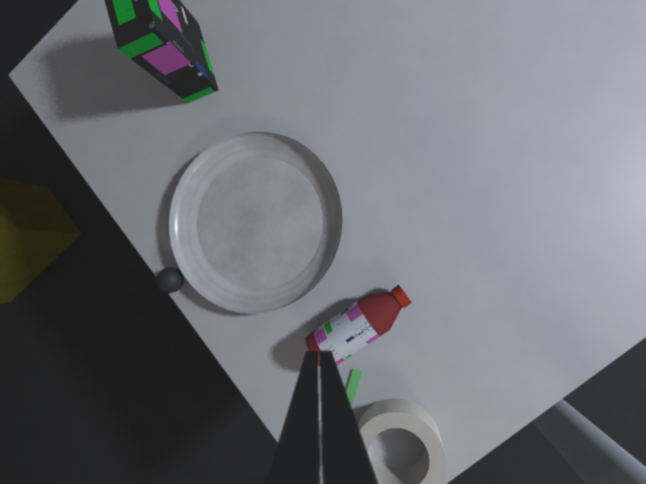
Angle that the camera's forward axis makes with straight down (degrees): 11
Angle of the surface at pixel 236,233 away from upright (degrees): 90
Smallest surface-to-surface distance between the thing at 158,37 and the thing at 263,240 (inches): 4
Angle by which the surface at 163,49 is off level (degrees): 90
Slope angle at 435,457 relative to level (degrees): 1
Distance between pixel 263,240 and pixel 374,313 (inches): 8
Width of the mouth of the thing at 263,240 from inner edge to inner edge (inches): 11
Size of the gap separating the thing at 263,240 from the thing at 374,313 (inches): 2
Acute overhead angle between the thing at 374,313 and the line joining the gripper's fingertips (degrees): 34
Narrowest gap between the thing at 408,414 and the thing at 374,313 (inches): 3
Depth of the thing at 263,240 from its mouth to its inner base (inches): 1
